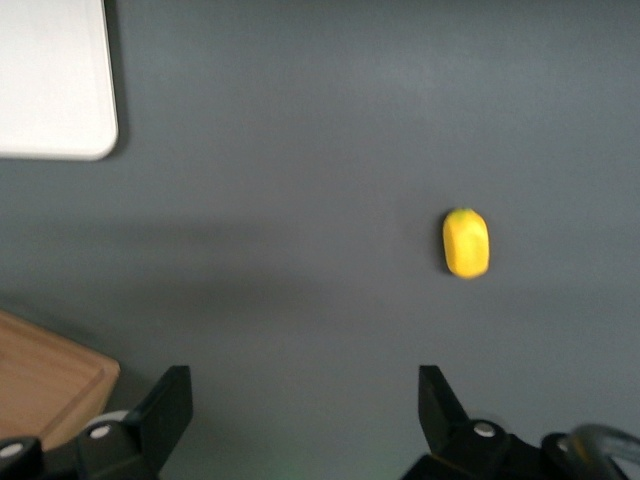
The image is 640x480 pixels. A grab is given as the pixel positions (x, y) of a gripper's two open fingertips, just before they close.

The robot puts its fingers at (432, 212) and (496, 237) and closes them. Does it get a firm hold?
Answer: Yes

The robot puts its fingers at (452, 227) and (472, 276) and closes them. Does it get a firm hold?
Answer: No

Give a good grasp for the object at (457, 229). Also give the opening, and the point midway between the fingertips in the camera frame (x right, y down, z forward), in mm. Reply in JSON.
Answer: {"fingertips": [[436, 262], [488, 221]], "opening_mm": 75, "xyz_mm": [162, 2, 453]}

